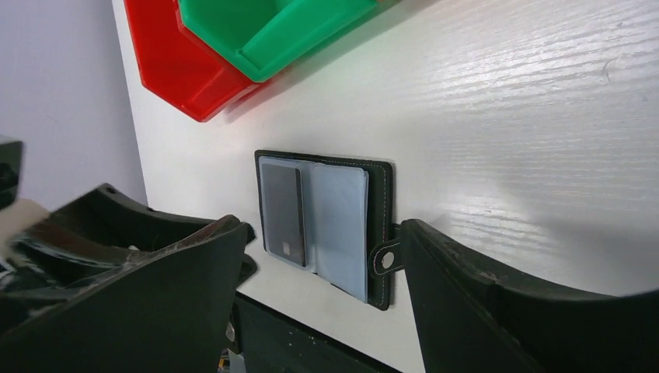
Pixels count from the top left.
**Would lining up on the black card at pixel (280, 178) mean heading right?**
No.

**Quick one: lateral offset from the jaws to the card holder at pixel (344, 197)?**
Right: 15 mm.

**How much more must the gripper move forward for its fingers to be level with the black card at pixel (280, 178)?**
Approximately 108 mm.

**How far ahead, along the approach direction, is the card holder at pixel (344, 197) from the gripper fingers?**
Approximately 65 mm.

